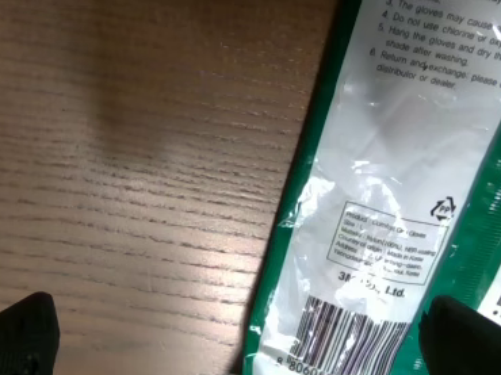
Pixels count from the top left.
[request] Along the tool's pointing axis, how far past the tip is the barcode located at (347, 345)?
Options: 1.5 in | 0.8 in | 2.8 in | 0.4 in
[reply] 1.5 in
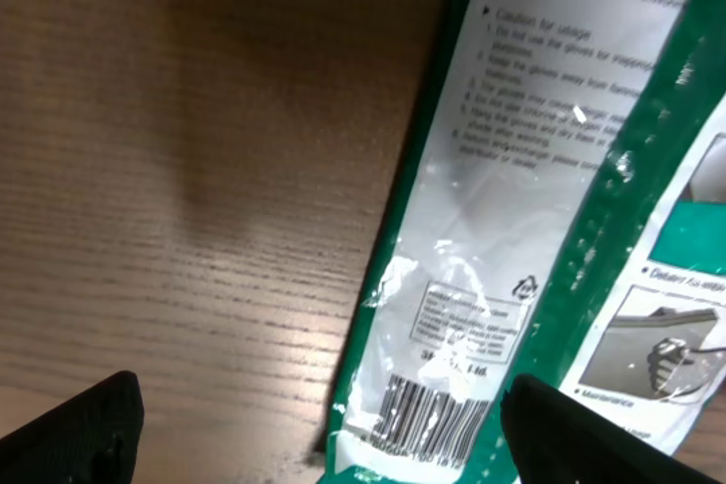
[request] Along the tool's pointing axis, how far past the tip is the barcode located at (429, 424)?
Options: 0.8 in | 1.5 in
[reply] 1.5 in
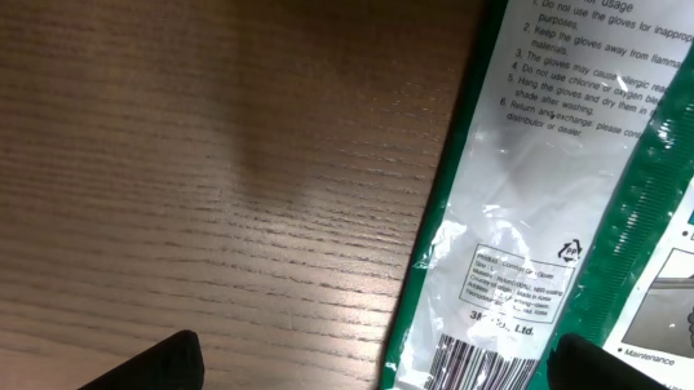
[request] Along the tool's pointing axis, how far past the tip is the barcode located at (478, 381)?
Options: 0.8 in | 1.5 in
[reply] 1.5 in
